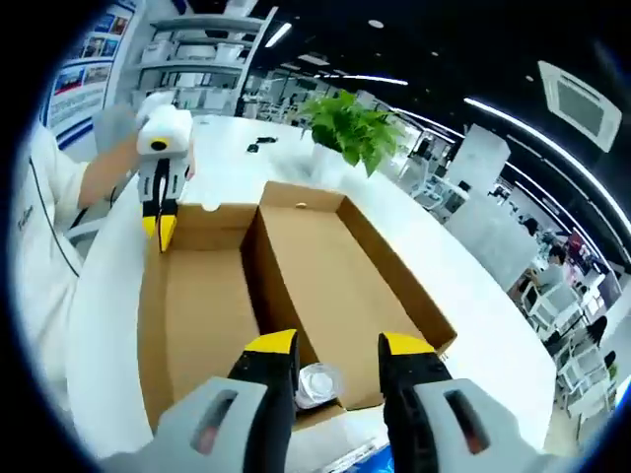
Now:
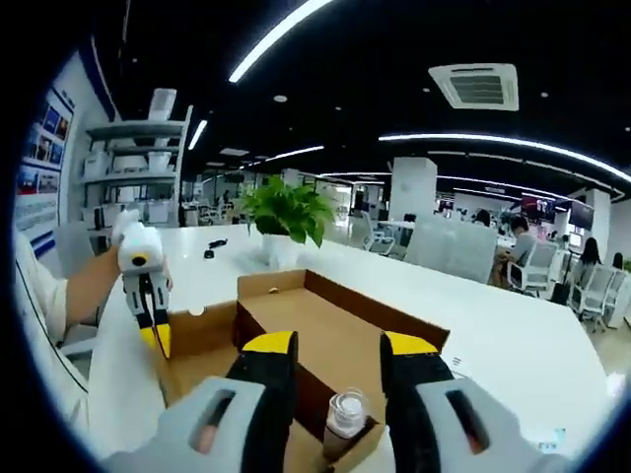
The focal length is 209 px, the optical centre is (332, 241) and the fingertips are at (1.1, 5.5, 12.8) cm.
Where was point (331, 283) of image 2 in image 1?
[364, 220]
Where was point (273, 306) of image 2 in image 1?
[294, 224]
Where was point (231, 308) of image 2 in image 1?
[248, 212]
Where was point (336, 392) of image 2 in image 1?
[317, 359]
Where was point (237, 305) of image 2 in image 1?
[256, 211]
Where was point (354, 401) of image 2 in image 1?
[326, 379]
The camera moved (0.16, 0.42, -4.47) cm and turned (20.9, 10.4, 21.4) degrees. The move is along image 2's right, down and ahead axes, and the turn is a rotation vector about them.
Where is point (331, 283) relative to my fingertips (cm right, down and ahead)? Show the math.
Same point in image 1: (364, 220)
Lens distortion: small
Corrected for the turn = (364, 220) rotated by (-20.9, -10.4, -21.4) degrees = (331, 292)
Parallax in y = 292 − 283 = 9 px, too small to triangulate
Depth by eye ≈ 37.7 cm
Right of the camera = (x − centre x) × depth ÷ focal length = (331 − 332) × 37.7 ÷ 209 = -0.2 cm
Down from the camera = (y − centre y) × depth ÷ focal length = (283 − 241) × 37.7 ÷ 209 = 7.6 cm
Offset = (right, down, depth) − fingertips = (-0.2, 7.6, 37.7) − (1.1, 5.5, 12.8) = (-1.3, 2.1, 24.9) cm
Is that point where the fingertips would close? no
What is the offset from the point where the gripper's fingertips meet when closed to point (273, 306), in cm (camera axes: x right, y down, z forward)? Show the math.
Same point in image 1: (294, 224)
Lens distortion: too large to triangulate
Depth by eye ≈ 32.0 cm
Right of the camera ≈ -9.6 cm
Down from the camera ≈ 10.8 cm
Offset = (right, down, depth) − fingertips = (-9.6, 10.8, 32.0) − (1.1, 5.5, 12.8) = (-10.7, 5.3, 19.2) cm
Is that point where the fingertips would close? no
